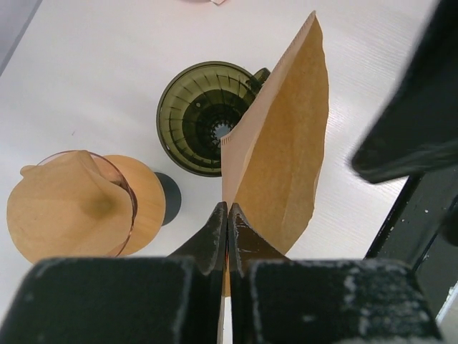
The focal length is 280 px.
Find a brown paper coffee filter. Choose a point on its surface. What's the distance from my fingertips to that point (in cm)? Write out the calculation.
Where the fingertips would meet: pixel (227, 207), depth: about 14.9 cm
Brown paper coffee filter: pixel (66, 211), depth: about 29.6 cm
Forward = object depth - fingertip depth = 29.6 - 14.9 = 14.7 cm
Right of the fingertips: about -17.4 cm
Down from the fingertips: about 2.1 cm
Total distance = sqrt(forward^2 + right^2 + down^2) = sqrt(14.7^2 + (-17.4)^2 + 2.1^2) = 22.9 cm
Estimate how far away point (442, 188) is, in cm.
42.7
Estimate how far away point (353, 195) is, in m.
0.441
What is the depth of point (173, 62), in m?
0.472
